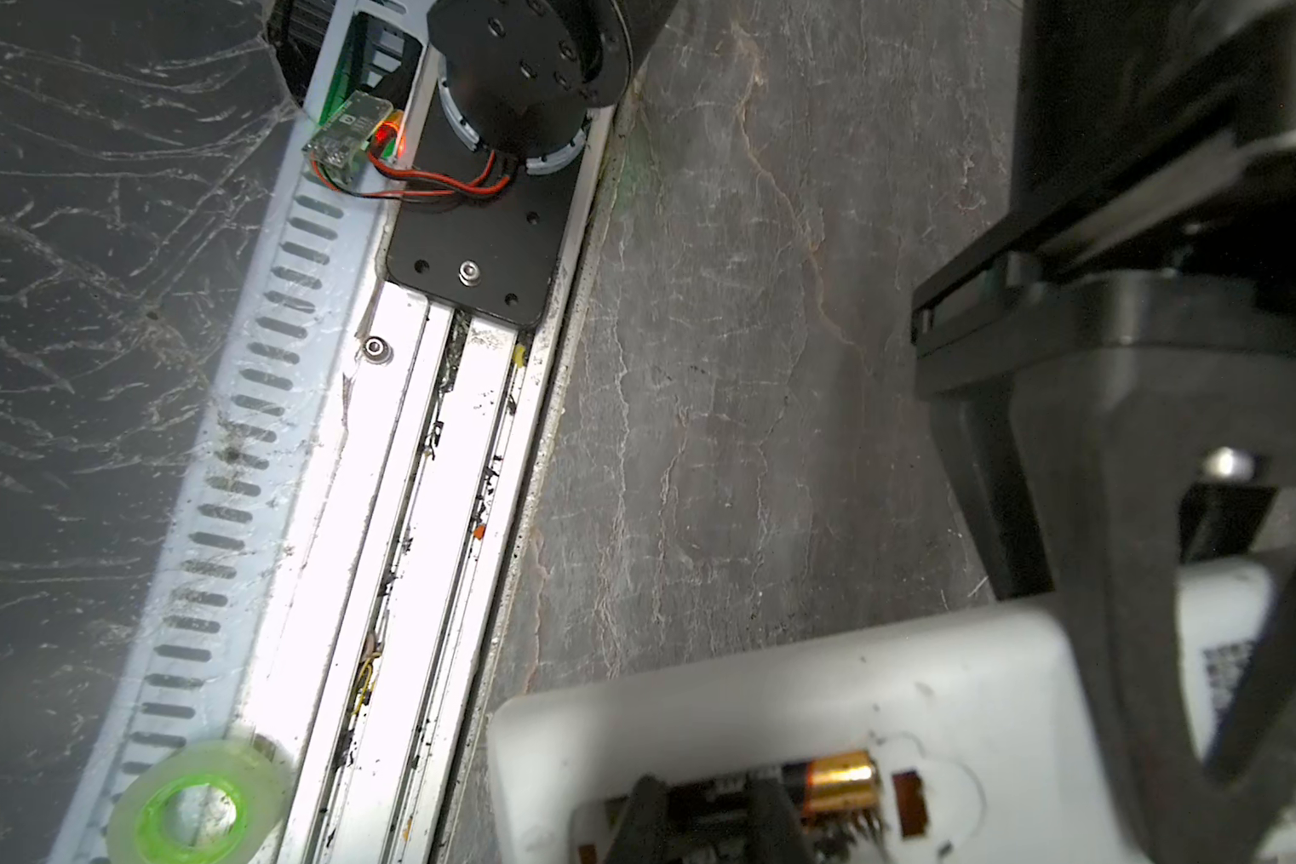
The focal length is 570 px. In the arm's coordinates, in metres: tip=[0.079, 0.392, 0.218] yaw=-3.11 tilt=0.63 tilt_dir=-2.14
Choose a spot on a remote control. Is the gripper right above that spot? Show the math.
Remote control: pixel (813, 673)
Spot straight below the gripper: (704, 806)
Error right in the image: about 0.018 m
Error up in the image: about 0.019 m
Image right, in the arm's axes = (cos(yaw), sin(yaw)) = (cos(-3.11), sin(-3.11)) = (-1.000, -0.032)
Image up, in the arm's axes = (-sin(yaw), cos(yaw)) = (0.032, -1.000)
Move = error right * image right + error up * image up = 0.018 * (-1.000, -0.032) + 0.019 * (0.032, -1.000) = (-0.017, -0.020) m
New position = tip + move = (0.079, 0.392) + (-0.017, -0.020) = (0.062, 0.372) m
Distance to move = sqrt((-0.017)^2 + (-0.020)^2) = 0.026 m
Lined up (within 0.02 m)? 0.026 >= 0.02, so no
